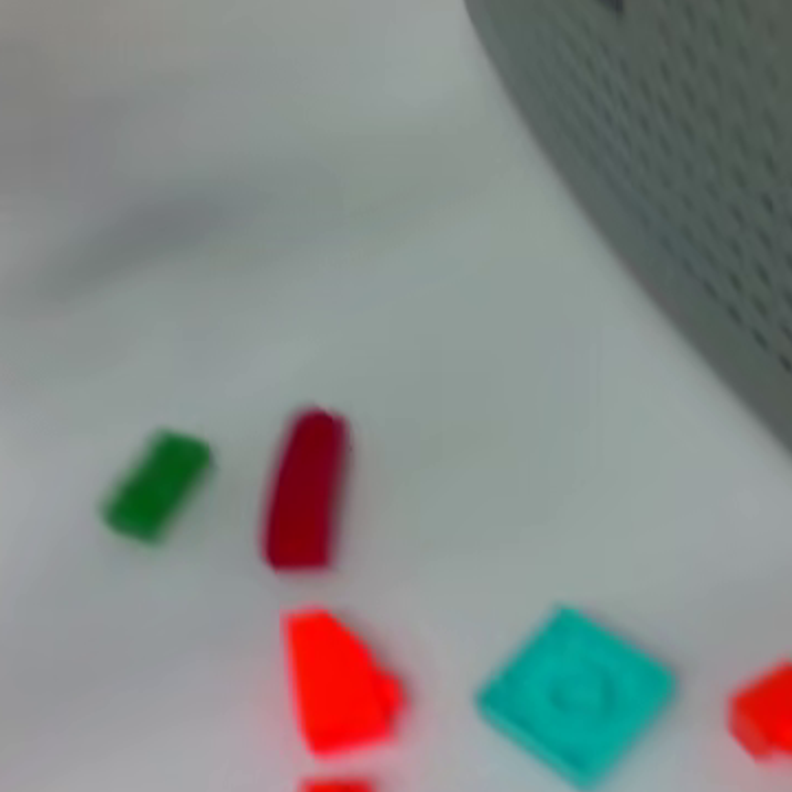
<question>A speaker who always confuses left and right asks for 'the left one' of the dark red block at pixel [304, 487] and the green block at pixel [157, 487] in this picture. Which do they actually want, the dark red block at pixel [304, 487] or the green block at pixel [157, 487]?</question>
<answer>the dark red block</answer>
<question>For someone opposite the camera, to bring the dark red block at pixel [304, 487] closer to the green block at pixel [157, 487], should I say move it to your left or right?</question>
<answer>right</answer>
